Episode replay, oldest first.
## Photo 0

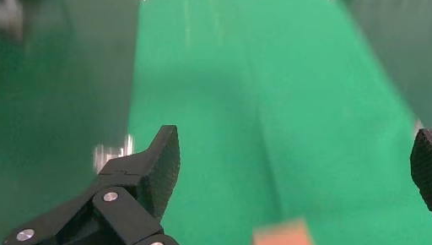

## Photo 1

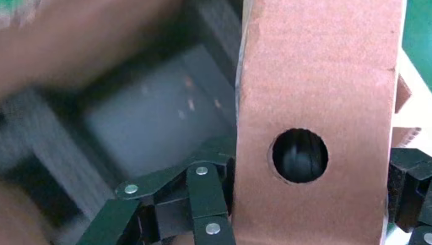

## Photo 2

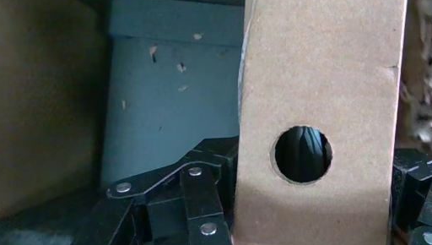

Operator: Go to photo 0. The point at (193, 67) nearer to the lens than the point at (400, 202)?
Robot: no
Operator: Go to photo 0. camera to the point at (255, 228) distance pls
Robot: around 638 millimetres
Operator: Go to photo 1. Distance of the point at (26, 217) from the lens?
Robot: around 453 millimetres
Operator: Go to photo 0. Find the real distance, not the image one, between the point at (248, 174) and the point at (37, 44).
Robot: around 1939 millimetres
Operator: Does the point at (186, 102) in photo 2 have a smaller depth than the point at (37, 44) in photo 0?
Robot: yes
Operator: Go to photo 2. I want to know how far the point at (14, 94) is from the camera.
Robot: around 339 millimetres
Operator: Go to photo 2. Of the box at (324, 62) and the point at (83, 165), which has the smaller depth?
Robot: the box at (324, 62)
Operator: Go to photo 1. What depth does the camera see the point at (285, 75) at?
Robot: around 115 millimetres
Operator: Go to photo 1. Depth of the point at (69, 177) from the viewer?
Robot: around 451 millimetres
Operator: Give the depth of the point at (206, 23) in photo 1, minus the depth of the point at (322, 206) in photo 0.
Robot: -168 millimetres
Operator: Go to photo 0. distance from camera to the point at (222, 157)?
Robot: around 752 millimetres
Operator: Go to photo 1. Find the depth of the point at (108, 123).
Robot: around 563 millimetres
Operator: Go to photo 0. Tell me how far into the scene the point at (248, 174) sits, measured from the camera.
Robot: around 717 millimetres
